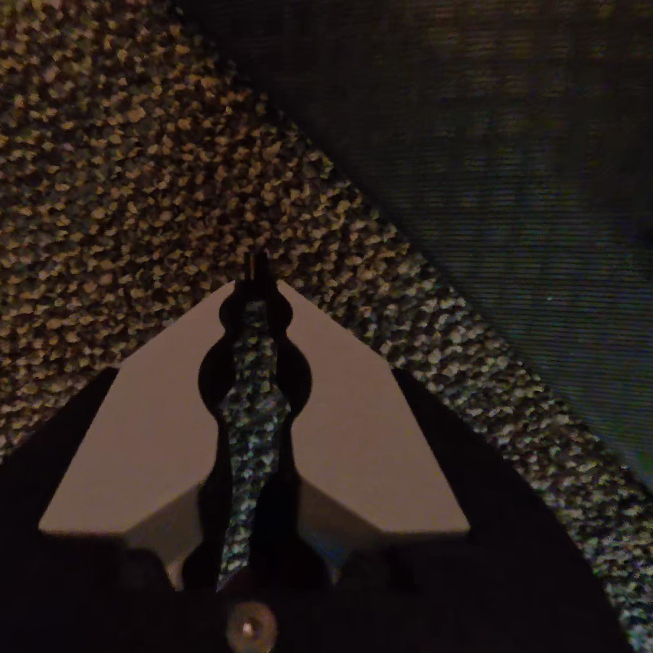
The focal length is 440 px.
how far away is pixel x=470, y=302 from the camera in this shot
Measure in m. Format: JSON
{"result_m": 0.169}
What's the distance from my viewpoint to pixel x=324, y=352 in m? Format: JSON
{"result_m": 0.100}
what is distance of pixel x=515, y=80 to the camera
Measure in m. Format: JSON
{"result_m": 0.157}
Give me the depth of pixel x=148, y=395. Measure in m. Format: JSON
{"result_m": 0.082}
Let me know the depth of pixel x=531, y=239. Measure in m. Format: JSON
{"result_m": 0.164}
0.4 m — is pixel x=268, y=275 closer than that to the camera? Format: JSON
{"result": true}
